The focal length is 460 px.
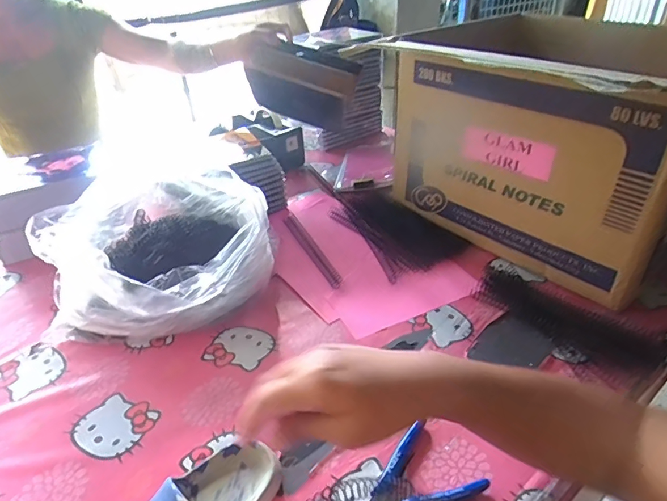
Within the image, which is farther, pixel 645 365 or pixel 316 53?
pixel 316 53

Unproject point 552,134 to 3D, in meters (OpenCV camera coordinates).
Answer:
(0.281, -0.150, 0.585)

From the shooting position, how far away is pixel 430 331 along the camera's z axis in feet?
1.960

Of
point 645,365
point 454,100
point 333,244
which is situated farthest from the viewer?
point 333,244

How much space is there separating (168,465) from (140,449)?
0.041 meters

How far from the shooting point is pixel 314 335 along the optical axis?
601 mm

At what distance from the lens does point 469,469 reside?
17.48 inches

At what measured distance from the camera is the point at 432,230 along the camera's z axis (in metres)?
0.800

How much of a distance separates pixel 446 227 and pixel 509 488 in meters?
0.436

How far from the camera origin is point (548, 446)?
32.9cm

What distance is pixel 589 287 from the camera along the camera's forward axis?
0.614 m

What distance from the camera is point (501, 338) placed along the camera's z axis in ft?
1.907

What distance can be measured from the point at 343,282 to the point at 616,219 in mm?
368

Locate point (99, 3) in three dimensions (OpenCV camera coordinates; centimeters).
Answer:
(-104.8, -110.8, 204.1)

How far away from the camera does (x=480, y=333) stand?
1.930 feet

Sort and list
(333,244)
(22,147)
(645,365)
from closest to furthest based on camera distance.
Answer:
(645,365), (333,244), (22,147)

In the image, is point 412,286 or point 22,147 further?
point 22,147

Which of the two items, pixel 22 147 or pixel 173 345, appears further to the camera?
pixel 22 147

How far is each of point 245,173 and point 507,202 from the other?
0.440 metres

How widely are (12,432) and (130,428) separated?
13.0 centimetres

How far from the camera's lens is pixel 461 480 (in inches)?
17.14

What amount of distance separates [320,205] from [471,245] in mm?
298

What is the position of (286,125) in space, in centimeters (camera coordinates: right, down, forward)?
(-10.5, -28.1, 102.0)
